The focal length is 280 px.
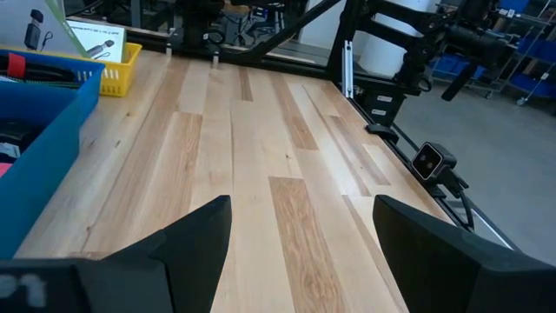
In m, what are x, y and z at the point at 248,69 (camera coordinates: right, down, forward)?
(-0.079, -0.224, 0.699)

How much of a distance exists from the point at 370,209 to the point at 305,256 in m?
0.122

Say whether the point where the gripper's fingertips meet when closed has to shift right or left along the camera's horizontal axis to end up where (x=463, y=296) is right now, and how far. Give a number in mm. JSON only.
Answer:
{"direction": "right", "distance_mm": 32}

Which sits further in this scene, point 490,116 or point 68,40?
point 490,116

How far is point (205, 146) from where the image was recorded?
0.377 metres

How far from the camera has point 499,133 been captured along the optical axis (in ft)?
9.798

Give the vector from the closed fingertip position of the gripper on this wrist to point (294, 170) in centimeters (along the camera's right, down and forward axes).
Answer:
(0.9, -0.4, 26.6)

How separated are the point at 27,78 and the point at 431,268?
44.2 cm

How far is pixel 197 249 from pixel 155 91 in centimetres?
47.3

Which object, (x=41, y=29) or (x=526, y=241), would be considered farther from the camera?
(x=526, y=241)

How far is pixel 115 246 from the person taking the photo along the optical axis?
229 millimetres

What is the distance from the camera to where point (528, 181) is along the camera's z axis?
2.148 meters

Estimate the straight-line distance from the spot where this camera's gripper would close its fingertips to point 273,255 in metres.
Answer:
0.164

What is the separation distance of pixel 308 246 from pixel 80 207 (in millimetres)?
214

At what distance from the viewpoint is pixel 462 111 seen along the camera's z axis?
3376 millimetres

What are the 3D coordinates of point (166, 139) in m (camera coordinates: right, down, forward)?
(-0.150, -0.026, 0.371)

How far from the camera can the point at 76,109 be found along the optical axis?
275mm

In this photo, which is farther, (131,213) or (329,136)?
(329,136)

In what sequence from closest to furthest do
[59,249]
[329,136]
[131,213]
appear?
[59,249]
[131,213]
[329,136]

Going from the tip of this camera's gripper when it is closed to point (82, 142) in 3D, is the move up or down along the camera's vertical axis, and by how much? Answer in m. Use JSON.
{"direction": "up", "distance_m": 0.039}

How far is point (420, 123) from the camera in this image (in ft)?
8.828

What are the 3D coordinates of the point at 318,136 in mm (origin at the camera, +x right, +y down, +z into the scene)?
(65, -39, 475)

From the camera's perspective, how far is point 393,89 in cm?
81.8

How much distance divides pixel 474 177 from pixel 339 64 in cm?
181.6

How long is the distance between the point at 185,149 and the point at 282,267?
0.653 ft

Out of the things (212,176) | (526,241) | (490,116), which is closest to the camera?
(212,176)

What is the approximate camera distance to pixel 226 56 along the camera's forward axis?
69.3cm
